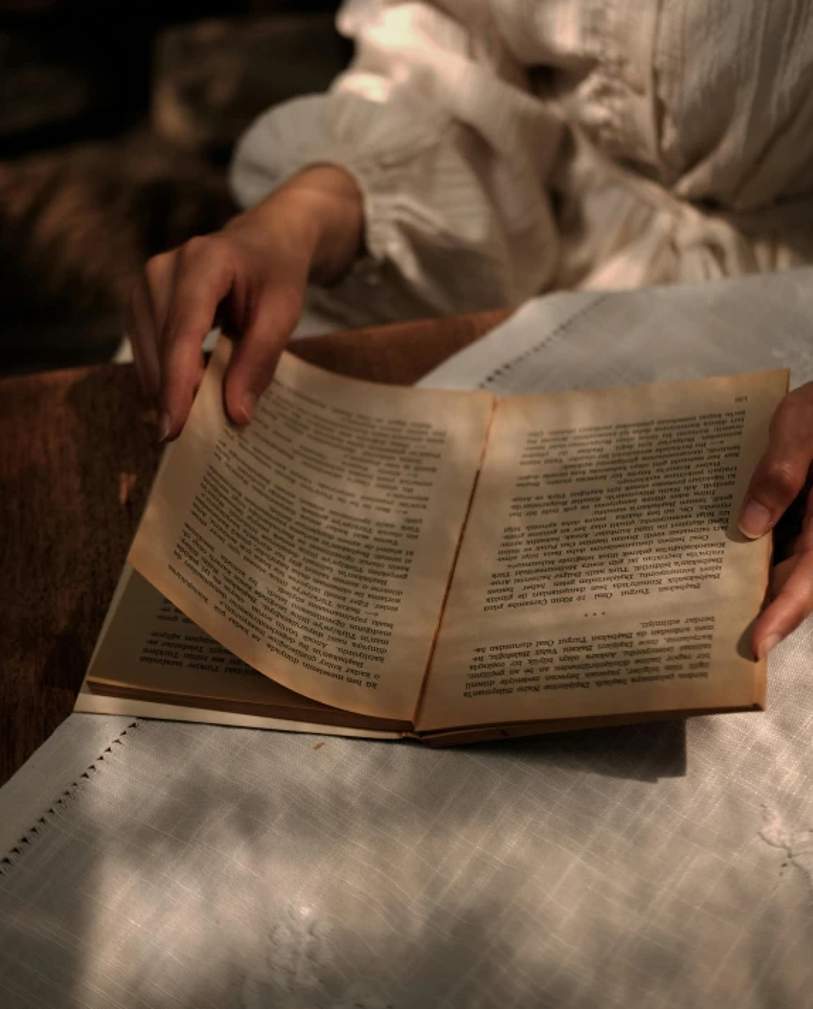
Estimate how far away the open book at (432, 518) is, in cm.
44.4
